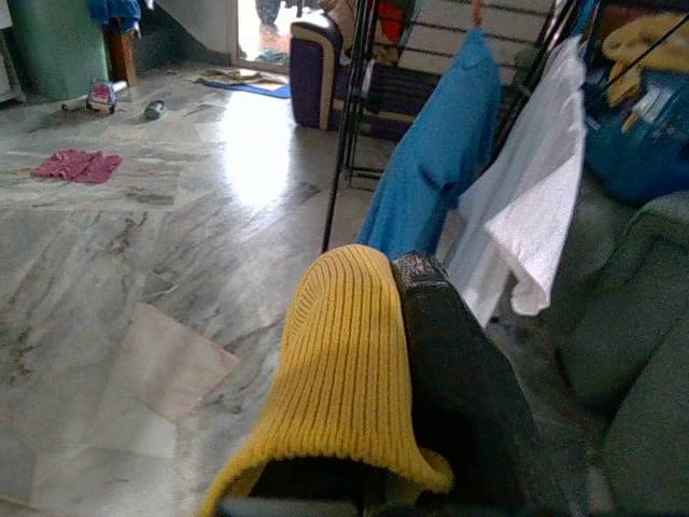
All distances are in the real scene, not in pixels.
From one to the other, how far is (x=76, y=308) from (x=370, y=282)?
1.178 m

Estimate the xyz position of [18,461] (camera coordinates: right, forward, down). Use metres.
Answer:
(-0.576, 0.774, 0.365)

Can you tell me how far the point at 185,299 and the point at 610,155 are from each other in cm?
108.3

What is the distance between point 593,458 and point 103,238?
1363 mm

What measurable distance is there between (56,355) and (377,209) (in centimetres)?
80.4

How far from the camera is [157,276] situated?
1.173 metres

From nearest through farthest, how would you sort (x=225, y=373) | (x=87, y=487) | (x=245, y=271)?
(x=87, y=487), (x=225, y=373), (x=245, y=271)

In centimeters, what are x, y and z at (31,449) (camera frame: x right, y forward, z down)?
(-56.6, 79.0, 35.2)

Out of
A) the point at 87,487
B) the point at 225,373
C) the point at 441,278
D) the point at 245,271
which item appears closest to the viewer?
the point at 441,278

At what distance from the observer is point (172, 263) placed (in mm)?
1222

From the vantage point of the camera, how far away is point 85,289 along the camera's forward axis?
109.7cm

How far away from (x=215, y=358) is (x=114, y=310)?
0.956 feet

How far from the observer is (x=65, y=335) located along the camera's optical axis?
97.9 cm

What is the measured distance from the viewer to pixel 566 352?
3.443 feet

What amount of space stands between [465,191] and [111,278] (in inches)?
38.05

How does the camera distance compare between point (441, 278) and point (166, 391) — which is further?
point (166, 391)

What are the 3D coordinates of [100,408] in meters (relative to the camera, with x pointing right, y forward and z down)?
(-0.482, 0.859, 0.304)

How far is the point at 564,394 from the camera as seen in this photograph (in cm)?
103.9

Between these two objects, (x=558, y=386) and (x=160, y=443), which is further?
(x=558, y=386)

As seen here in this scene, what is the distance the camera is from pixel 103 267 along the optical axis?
1.171 m

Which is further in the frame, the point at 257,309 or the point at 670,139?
the point at 257,309

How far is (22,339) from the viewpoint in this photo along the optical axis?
0.953 metres

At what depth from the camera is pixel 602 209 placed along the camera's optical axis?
0.963 m
